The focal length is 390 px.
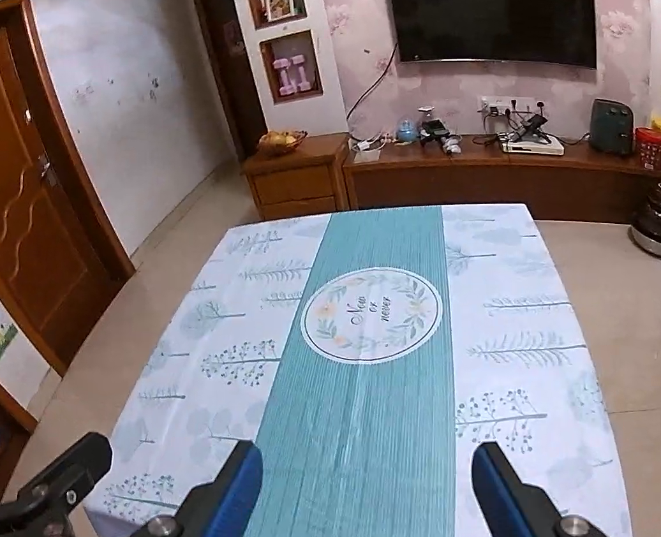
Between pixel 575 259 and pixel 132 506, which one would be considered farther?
pixel 575 259

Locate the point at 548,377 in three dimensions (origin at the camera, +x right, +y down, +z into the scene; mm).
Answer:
(257, 121, 395)

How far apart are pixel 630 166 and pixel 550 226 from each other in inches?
22.81

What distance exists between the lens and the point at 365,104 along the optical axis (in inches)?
82.50

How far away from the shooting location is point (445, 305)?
53.3cm

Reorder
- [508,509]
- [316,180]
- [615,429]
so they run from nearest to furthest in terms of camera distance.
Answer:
[508,509], [615,429], [316,180]

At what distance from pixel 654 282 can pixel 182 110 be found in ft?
11.32

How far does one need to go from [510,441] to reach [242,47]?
3.70 metres

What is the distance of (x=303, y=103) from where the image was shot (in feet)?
6.73

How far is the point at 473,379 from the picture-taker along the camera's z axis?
42.0cm

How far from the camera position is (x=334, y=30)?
6.130 ft

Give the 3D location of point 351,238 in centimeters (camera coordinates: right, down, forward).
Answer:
(3.9, -5.7, 73.4)

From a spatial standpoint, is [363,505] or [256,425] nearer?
[363,505]

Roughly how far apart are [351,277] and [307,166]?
1316 mm

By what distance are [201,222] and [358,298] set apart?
2.39 m

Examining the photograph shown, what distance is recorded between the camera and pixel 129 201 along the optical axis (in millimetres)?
2451

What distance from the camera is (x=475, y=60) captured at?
5.796ft

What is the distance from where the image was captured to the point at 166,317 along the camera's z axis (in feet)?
6.12

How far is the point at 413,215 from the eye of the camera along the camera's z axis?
758 millimetres

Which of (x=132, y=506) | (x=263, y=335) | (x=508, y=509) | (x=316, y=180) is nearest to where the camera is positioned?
(x=508, y=509)

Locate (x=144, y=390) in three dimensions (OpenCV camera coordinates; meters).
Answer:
(-0.287, 0.171, 0.524)

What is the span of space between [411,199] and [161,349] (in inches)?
62.79

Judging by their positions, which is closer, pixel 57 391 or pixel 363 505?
pixel 363 505
